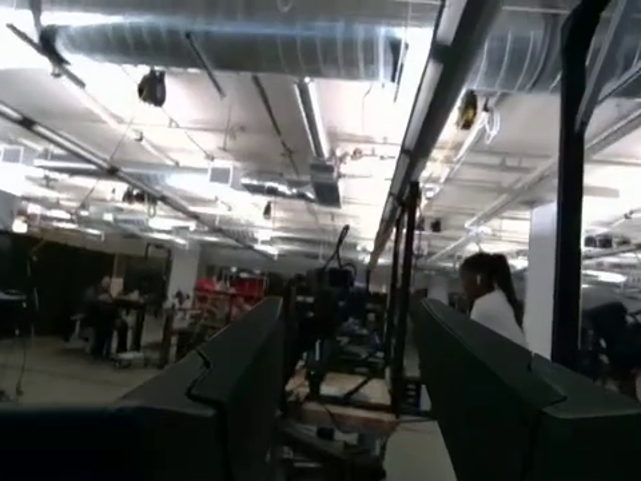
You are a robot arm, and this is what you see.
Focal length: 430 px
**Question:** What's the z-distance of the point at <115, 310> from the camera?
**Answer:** Roughly 535.3 cm from the viewpoint.

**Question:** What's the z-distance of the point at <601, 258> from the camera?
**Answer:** Roughly 537.8 cm from the viewpoint.

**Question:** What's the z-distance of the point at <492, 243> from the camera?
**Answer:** Roughly 558.9 cm from the viewpoint.

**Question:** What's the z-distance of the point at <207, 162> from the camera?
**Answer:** Roughly 566.8 cm from the viewpoint.

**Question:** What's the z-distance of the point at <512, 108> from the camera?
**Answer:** Roughly 387.3 cm from the viewpoint.

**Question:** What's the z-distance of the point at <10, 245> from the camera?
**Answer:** Roughly 406.4 cm from the viewpoint.

